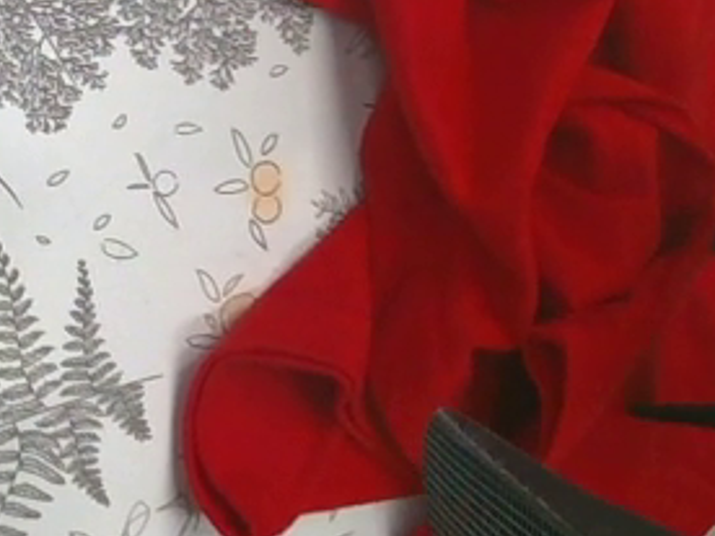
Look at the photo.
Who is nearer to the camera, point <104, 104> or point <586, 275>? Point <104, 104>, I think.
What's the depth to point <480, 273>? I'd estimate 275 mm.
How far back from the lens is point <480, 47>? Close to 285 mm.
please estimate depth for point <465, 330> Its depth is about 272 mm.
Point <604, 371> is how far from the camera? The camera is 282 mm from point <604, 371>.
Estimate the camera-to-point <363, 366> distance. I'd say 273 mm.
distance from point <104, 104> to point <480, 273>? That's roughly 107 mm.
